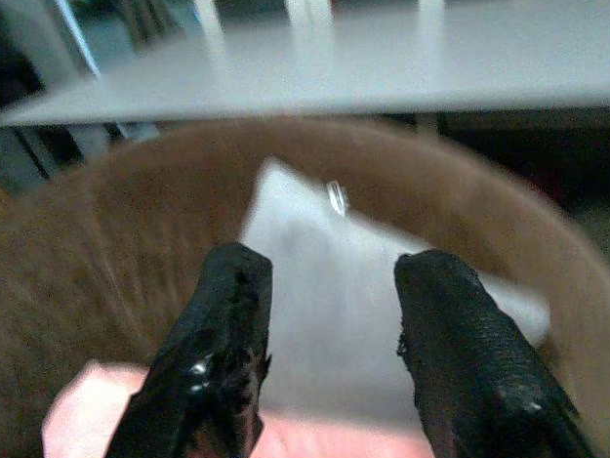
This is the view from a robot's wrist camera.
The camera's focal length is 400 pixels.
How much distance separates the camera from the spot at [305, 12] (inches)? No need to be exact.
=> Depth: 44 inches.
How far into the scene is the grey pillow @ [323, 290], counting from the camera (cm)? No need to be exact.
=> 30 centimeters from the camera.
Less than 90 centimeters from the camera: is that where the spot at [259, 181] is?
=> Yep
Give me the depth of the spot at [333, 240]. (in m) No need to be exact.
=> 0.33 meters, roughly.
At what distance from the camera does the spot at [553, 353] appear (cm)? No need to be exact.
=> The spot at [553, 353] sits about 31 centimeters away.
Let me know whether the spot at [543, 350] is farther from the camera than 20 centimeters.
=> Yep
